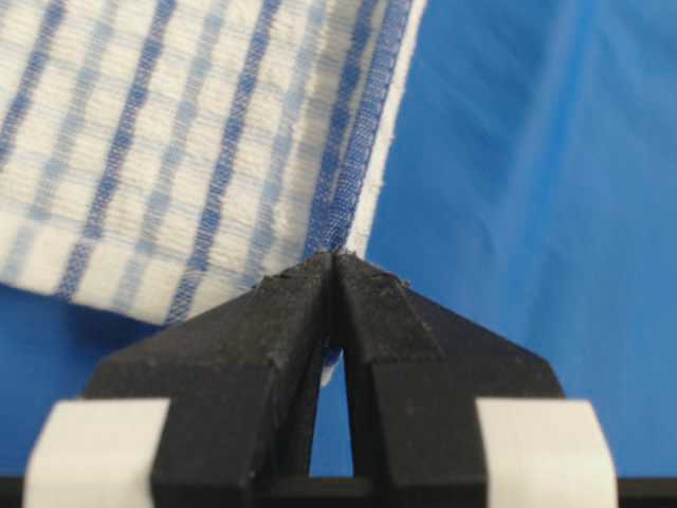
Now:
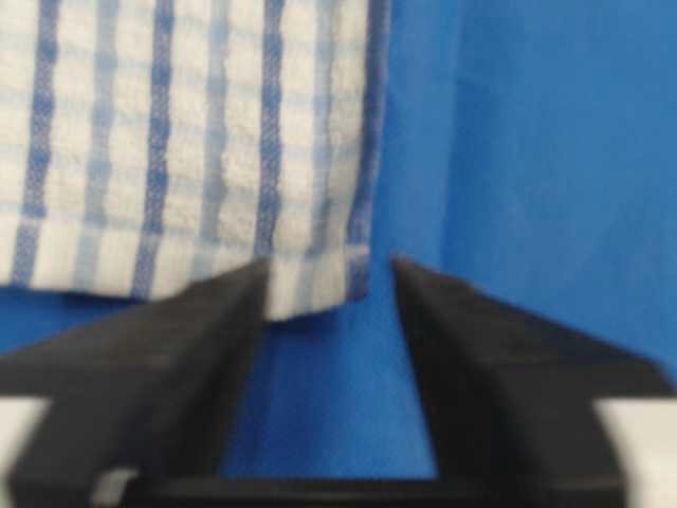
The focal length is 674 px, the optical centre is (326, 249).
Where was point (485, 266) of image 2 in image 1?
hidden
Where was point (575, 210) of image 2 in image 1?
[633, 339]
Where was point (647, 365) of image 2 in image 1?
on the gripper
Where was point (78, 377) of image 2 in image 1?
on the gripper
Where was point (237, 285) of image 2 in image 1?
on the gripper
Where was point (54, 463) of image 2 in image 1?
on the gripper
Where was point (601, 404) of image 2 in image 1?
on the gripper
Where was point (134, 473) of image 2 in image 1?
on the gripper
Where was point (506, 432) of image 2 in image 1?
on the gripper
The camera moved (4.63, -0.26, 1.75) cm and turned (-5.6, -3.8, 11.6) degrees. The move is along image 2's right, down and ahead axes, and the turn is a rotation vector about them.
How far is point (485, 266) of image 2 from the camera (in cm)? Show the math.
Match in image 1: hidden, so can't triangulate
Estimated depth ≈ 20.2 cm
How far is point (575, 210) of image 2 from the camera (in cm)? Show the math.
Match in image 1: (633, 339)
Lens distortion: small
Without the rotation = (633, 339) rotated by (5.6, 3.8, -11.6) degrees = (693, 205)
Disparity in x = 693 - 575 = 118 px
Pixels from centre = 693 - 326 = 367 px
Depth = (focal length * move right - pixels from centre * move ahead) / disparity = (674 * 4.63 - 367 * 1.75) / 118 = (3120.62 - 642.25) / 118 = 2478.37 / 118 = 21.0 cm
